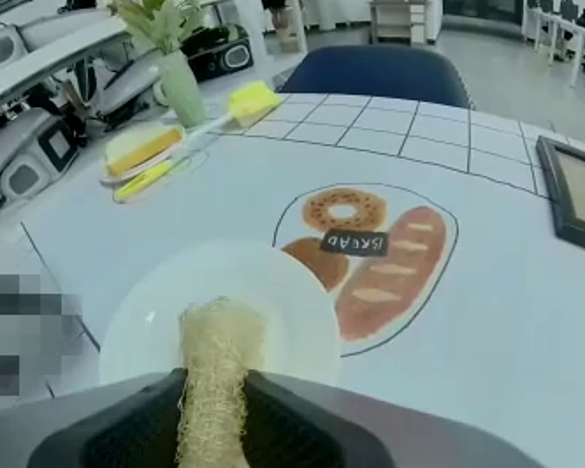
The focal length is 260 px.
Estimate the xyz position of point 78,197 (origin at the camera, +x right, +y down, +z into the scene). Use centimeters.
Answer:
(-32.0, -5.9, 31.5)

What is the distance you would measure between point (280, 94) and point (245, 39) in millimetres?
1096

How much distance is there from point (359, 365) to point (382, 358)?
1.4cm

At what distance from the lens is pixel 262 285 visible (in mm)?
175

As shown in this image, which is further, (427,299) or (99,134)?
(99,134)

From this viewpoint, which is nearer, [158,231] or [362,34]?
[158,231]

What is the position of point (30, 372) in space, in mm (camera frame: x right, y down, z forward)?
(-205, 117, 132)

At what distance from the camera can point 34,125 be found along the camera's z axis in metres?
0.56

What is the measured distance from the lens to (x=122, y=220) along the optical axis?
0.847ft

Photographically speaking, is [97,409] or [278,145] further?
[278,145]

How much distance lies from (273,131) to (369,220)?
20.5cm

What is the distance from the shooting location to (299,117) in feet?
1.22

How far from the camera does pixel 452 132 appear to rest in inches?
11.78

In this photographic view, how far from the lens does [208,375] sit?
0.294 ft

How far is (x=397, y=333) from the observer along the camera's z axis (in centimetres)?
15.2

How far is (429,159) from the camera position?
10.48 inches

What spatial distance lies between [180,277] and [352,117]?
30.2 centimetres
